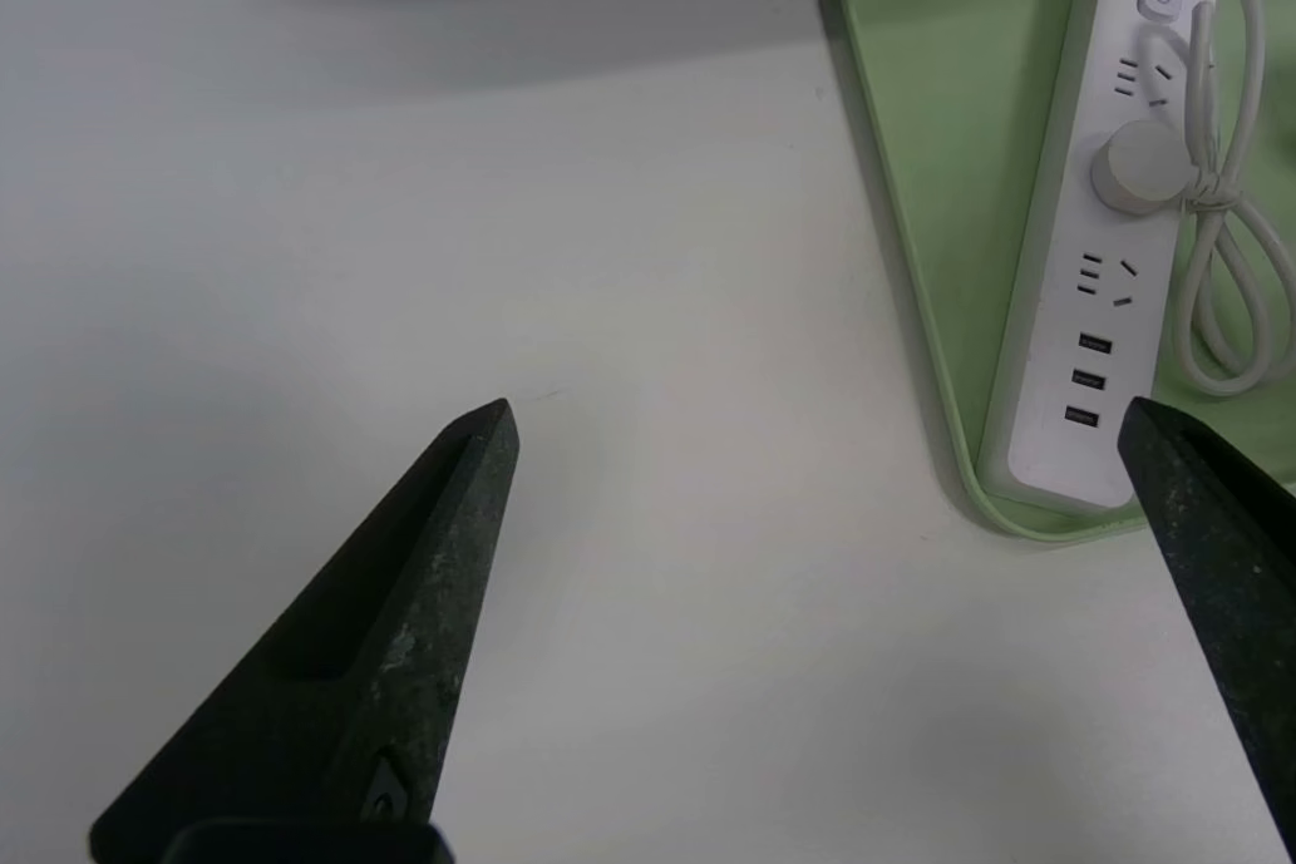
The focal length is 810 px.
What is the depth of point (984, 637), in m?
0.307
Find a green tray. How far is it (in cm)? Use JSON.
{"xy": [955, 54], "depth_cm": 34.4}
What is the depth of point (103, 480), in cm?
29.0
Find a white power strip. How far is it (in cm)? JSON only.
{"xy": [1084, 336], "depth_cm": 29.5}
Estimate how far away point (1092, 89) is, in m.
0.313
